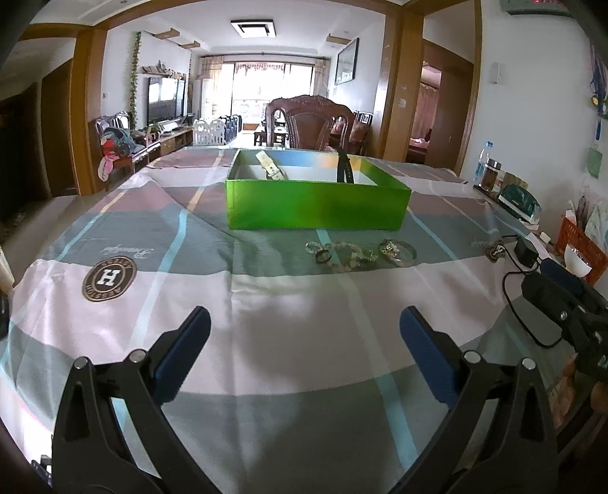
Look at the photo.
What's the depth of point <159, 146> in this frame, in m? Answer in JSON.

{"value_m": 3.036}

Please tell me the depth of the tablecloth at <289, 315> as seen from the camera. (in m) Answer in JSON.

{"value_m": 0.206}

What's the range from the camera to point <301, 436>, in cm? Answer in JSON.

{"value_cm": 11.5}

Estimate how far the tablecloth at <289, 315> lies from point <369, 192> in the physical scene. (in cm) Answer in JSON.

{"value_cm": 20.8}

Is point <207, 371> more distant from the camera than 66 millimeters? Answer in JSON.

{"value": true}

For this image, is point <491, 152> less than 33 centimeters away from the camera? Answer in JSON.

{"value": false}

